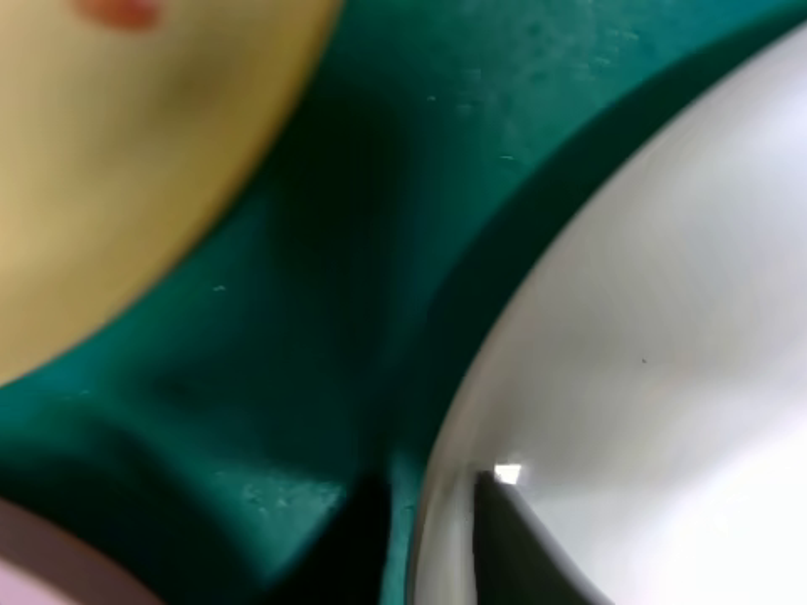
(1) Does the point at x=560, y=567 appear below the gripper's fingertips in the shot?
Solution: Yes.
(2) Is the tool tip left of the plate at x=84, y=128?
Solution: No.
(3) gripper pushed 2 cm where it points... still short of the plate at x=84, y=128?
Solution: No.
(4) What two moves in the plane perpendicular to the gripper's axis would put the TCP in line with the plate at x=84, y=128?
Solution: Left 4.8 cm / up 6.1 cm.
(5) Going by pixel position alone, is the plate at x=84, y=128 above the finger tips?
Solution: Yes.
